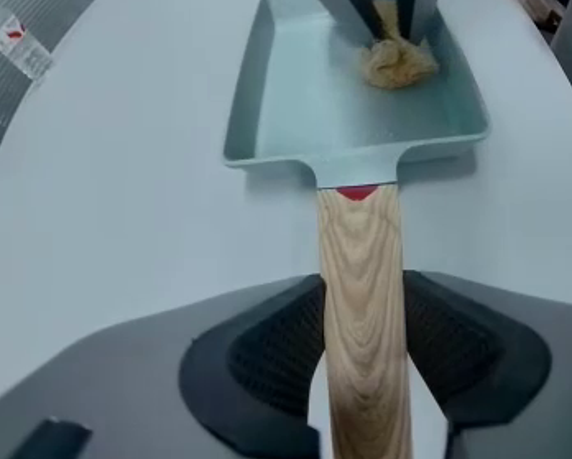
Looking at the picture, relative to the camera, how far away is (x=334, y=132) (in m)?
0.156

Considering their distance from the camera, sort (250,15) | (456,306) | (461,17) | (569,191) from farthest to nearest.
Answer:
(250,15) > (461,17) > (569,191) > (456,306)

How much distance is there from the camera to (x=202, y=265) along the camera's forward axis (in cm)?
16.8

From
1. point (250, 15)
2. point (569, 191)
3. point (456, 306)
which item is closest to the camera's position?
point (456, 306)

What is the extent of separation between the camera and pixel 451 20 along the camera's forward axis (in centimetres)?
13.6

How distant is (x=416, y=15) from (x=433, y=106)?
6.7 centimetres

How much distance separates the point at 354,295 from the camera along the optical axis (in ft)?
0.355

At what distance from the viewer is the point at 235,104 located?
0.152 metres

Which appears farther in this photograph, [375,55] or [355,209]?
[375,55]

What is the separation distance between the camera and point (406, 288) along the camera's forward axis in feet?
0.323

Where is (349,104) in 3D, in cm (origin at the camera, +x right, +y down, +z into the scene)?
(4.2, -8.8, 15.6)

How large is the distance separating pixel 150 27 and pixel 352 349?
1.357 feet

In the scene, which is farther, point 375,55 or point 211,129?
point 211,129

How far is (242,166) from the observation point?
0.476ft

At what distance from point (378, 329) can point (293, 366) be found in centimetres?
4.0

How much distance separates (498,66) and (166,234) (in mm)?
292

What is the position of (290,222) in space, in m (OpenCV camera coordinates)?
(0.002, -0.004, 0.154)

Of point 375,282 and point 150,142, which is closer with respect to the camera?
point 375,282

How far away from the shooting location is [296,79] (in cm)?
17.2

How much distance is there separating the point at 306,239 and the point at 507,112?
16.9cm

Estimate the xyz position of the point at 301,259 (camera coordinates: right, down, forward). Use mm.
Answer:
(9, 17, 149)

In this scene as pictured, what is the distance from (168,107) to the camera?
20.9cm

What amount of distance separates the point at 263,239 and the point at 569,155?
0.723 ft
